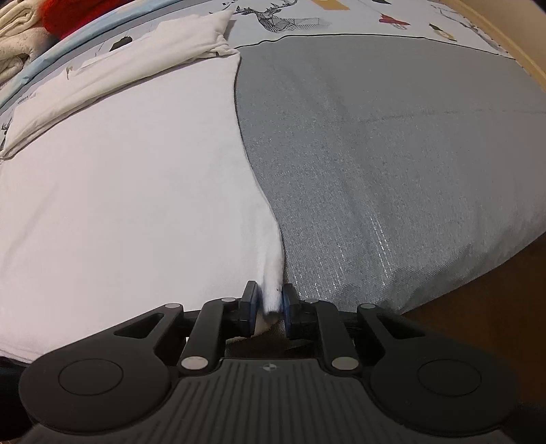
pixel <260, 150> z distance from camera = 215mm.
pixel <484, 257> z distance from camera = 165mm.
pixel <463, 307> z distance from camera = 152mm.
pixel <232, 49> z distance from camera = 290mm.
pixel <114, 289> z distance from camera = 174mm.
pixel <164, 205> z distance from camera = 199mm.
